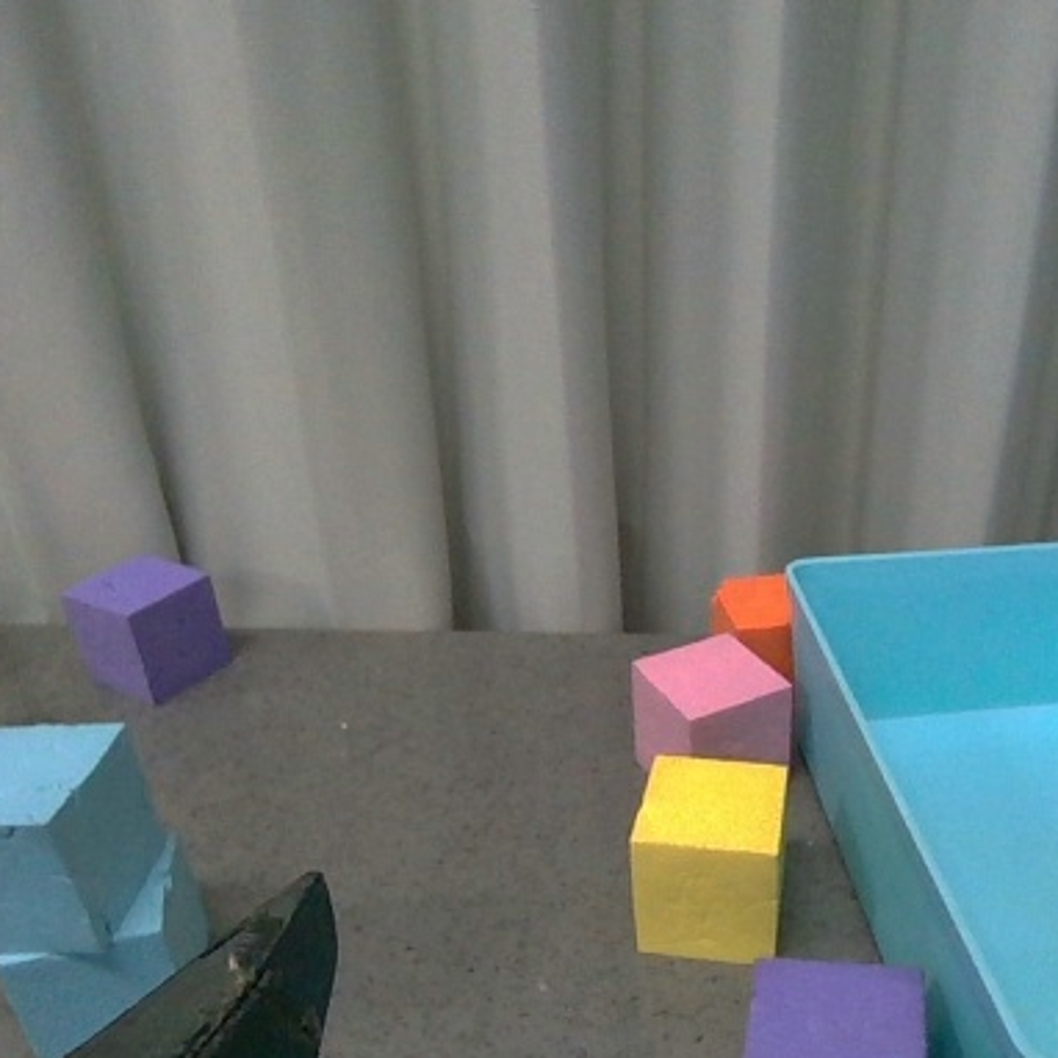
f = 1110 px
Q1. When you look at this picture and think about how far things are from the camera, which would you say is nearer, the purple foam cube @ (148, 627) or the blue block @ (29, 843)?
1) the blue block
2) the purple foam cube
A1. 1

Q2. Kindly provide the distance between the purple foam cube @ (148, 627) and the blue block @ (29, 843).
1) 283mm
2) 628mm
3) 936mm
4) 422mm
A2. 1

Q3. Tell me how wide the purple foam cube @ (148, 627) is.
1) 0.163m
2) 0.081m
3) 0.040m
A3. 2

